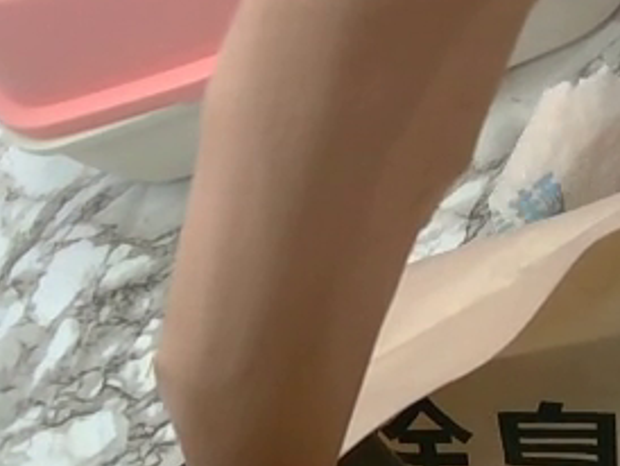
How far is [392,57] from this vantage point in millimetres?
62

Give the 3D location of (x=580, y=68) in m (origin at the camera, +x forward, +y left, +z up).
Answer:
(0.402, -0.124, 0.075)

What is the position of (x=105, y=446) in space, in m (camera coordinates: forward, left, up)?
(0.443, 0.102, -0.107)

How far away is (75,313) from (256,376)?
447 millimetres

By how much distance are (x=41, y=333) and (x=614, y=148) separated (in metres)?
0.398

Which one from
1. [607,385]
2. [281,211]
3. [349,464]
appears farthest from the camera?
[607,385]

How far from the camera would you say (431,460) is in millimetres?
135

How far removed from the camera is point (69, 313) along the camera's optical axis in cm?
50.1

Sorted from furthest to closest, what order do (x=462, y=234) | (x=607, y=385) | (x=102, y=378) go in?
(x=102, y=378) → (x=462, y=234) → (x=607, y=385)

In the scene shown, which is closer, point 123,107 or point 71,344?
point 123,107

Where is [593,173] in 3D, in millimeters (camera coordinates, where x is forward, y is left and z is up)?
(176, -57, 12)

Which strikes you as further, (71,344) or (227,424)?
(71,344)

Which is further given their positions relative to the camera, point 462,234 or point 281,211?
point 462,234

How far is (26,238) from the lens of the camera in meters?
0.552

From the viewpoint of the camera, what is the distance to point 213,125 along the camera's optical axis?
0.217 ft

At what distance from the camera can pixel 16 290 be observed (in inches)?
20.98

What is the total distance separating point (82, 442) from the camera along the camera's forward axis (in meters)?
0.452

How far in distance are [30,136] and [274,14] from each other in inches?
15.78

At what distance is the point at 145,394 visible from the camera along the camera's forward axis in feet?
1.460

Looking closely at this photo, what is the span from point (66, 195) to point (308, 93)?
510 mm

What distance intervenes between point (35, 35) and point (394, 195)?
0.357 m

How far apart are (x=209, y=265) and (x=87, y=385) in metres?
0.421

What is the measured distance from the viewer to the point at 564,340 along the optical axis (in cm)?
12.9
